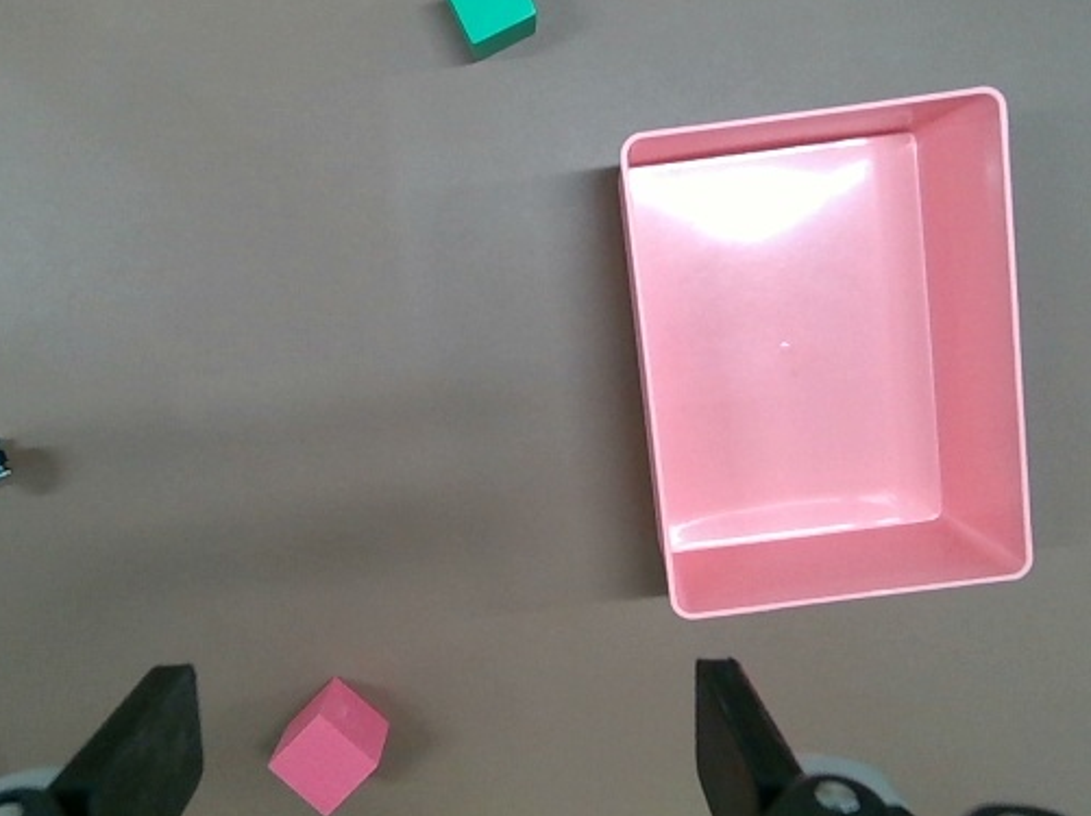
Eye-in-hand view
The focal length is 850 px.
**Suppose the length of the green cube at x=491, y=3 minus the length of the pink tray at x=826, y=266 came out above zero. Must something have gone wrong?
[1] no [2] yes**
2

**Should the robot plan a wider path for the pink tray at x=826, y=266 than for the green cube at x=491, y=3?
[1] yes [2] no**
1

